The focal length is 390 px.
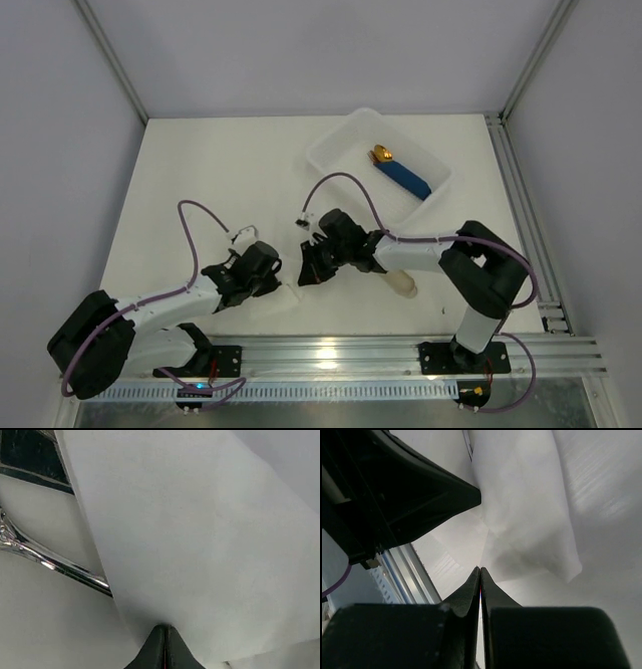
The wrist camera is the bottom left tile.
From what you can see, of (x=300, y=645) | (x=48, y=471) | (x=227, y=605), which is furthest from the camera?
(x=300, y=645)

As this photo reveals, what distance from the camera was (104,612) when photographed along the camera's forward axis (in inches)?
5.57

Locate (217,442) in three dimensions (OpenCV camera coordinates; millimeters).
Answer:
(19, -35, 134)

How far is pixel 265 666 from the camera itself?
6.49 inches

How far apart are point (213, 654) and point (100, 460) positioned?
3.33 inches

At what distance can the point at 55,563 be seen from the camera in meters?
0.132

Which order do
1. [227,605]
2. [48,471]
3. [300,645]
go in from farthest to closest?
[300,645] → [227,605] → [48,471]

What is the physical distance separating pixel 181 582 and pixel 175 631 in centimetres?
1.8

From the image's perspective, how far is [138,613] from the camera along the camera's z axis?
14.2cm

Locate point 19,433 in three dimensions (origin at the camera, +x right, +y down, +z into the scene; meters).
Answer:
(-0.041, -0.034, 0.121)

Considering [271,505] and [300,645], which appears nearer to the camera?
[271,505]

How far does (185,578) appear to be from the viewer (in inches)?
5.59

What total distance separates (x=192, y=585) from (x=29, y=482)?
65 millimetres

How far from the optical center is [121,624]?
14.5cm

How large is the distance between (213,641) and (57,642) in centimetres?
5.9

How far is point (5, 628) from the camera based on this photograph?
13.1 cm

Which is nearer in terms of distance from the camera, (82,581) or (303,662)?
(82,581)

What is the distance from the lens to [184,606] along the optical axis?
5.69 inches

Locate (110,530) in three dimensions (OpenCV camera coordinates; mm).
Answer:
(-16, -6, 131)

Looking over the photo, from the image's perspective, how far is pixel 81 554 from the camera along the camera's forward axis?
0.134 metres

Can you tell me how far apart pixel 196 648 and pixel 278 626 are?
35 millimetres

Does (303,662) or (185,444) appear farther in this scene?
(303,662)
